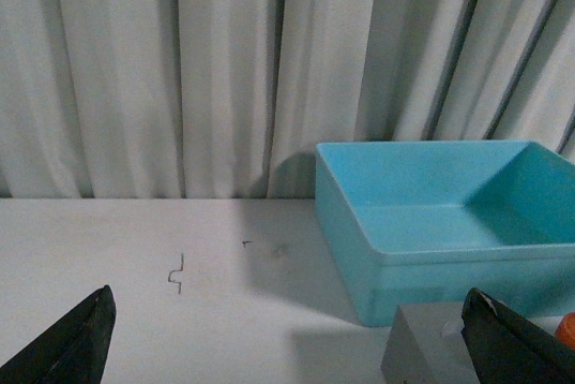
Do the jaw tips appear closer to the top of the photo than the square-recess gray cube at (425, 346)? Yes.
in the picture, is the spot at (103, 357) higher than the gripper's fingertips No.
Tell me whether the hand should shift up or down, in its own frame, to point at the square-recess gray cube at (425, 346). It's down.
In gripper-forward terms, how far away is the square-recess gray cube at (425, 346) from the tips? 0.136 m from the fingertips.
